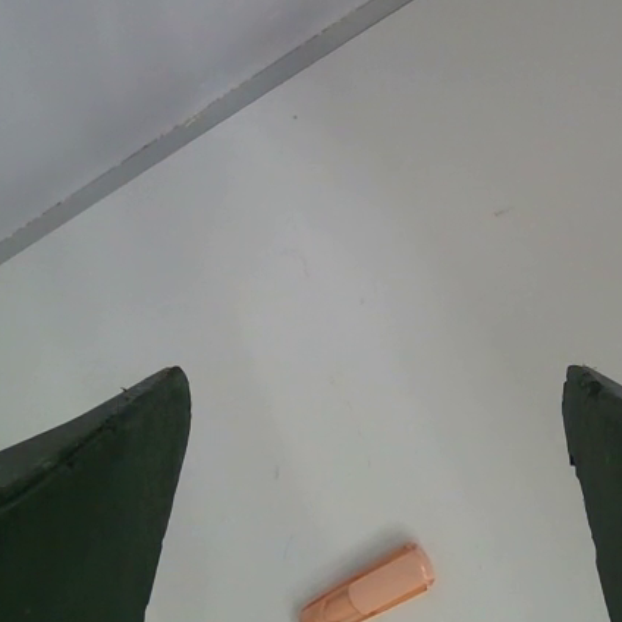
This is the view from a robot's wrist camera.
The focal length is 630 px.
1. how far the orange pen cap from gripper fingers
Write numbers in words.
Twenty-five centimetres.
